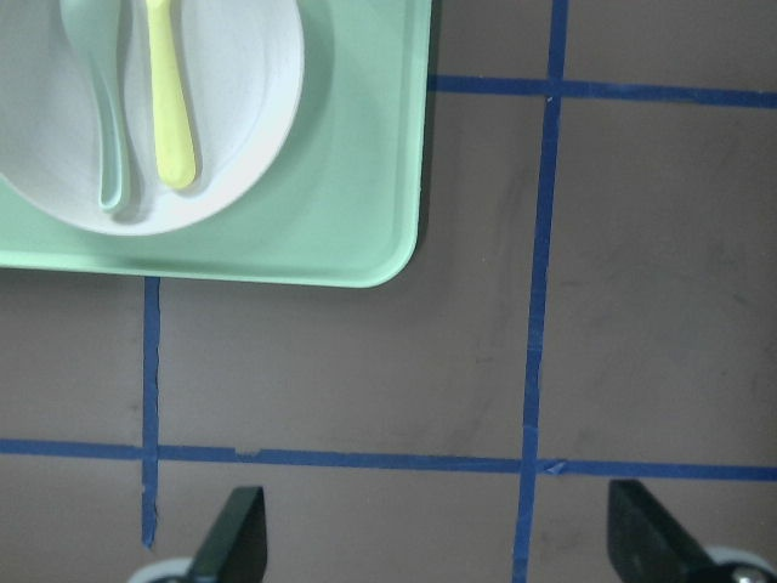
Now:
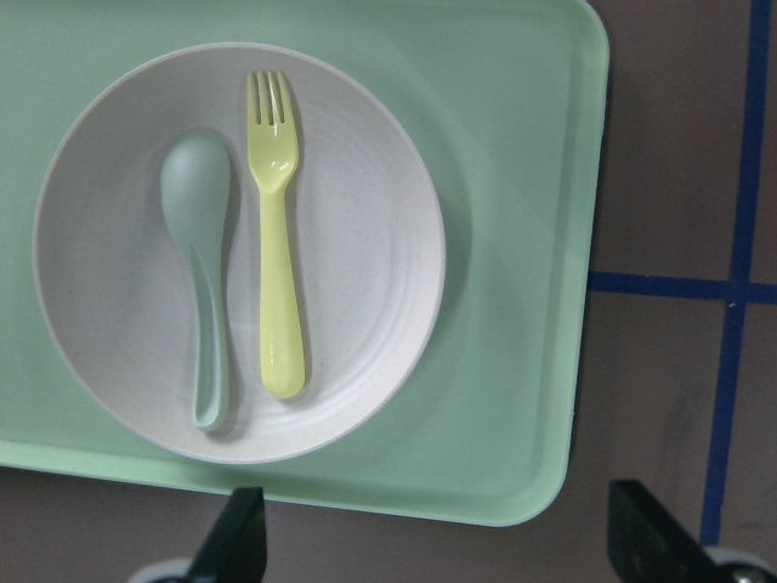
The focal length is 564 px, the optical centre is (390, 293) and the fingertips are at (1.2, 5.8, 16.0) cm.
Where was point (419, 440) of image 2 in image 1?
[298, 224]
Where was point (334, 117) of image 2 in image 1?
out of view
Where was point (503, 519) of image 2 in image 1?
[368, 281]
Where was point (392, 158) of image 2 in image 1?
out of view
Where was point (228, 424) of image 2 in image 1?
[131, 212]
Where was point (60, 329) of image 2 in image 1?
out of view
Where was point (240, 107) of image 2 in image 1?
out of view
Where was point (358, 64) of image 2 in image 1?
out of view
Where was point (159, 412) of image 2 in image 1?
[70, 203]
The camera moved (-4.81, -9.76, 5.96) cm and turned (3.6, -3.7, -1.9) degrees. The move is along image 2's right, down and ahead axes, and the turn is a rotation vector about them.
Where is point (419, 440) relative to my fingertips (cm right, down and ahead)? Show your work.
Match in image 1: (298, 224)
Lens distortion: small
Corrected for the turn = (298, 224) rotated by (-3.6, 3.7, 1.9) degrees = (337, 258)
Disparity in y = 258 - 440 = -182 px
Pixels from centre = 258 - 293 = -35 px
Depth = (focal length · move down - pixels from centre · move ahead) / disparity = (564 · (-9.76) - (-35) · 5.96) / (-182) = (-5504.64 - (-208.6)) / (-182) = -5296.04 / (-182) = 29.1 cm
Right of the camera = (x - centre x) · depth / focal length = (419 - 390) · 29.1 / 564 = 1.5 cm
Down from the camera = (y - centre y) · depth / focal length = (440 - 293) · 29.1 / 564 = 7.6 cm
From the fingertips = (right, down, depth) - fingertips = (1.5, 7.6, 29.1) - (1.2, 5.8, 16.0) = (0.3, 1.8, 13.1) cm
Is that point where the fingertips would close? no
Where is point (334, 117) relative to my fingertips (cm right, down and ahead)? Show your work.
Match in image 1: out of view, so can't triangulate
Depth by eye ≈ 27.7 cm
Right of the camera = (x - centre x) · depth / focal length = (334 - 390) · 27.7 / 564 = -2.8 cm
Down from the camera = (y - centre y) · depth / focal length = (117 - 293) · 27.7 / 564 = -8.6 cm
From the fingertips = (right, down, depth) - fingertips = (-2.8, -8.6, 27.7) - (1.2, 5.8, 16.0) = (-4.0, -14.4, 11.7) cm
Is that point where the fingertips would close? no
